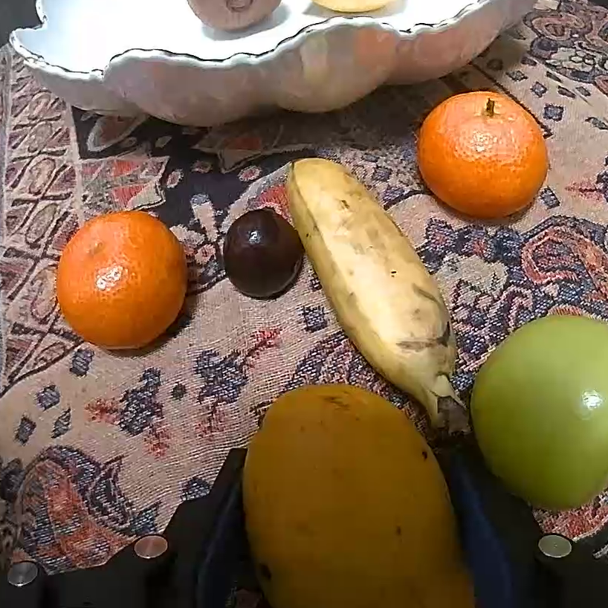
1. Splitting the picture with one vertical line so the banana and the mandarin at [122, 279] land on different sides, which side gets the mandarin at [122, 279]: left or right? Return JSON.
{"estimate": "left"}
2. If the banana were pushed sideways until it fit snugly against the green apple, which way would it travel in the photo, left or right? Return JSON.
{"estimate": "right"}
3. If one arm comes in from the left edge of the photo and another from the right, which arm is farther from the green apple, left or right? Return JSON.
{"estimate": "left"}
4. Would moving the gripper rightward in the image take it from the mandarin at [122, 279] toward the yellow mango? Return JSON.
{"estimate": "yes"}
5. Which of the mandarin at [122, 279] or the yellow mango sits with a smaller gap to the image's upper border? Return JSON.
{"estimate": "the mandarin"}
